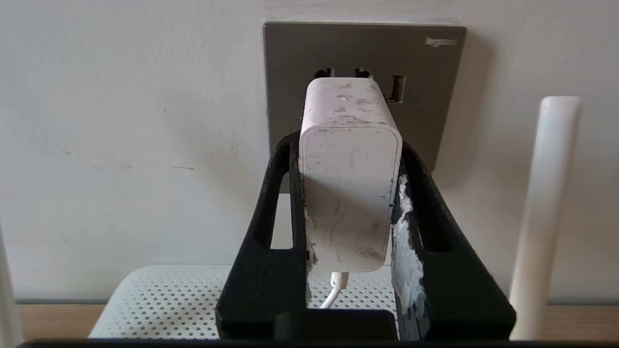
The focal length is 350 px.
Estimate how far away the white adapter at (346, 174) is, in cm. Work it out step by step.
True size ≈ 2.7 cm
Edge pixels: (301, 173), (396, 176)
Size in the image = √((396 - 301)² + (176 - 173)²) = 95 px
Depth = focal length · true size / size in the image = 350 · 2.7 / 95 = 9.9 cm
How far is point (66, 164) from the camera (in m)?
0.19
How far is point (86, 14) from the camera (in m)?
0.15
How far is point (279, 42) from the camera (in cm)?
14.8
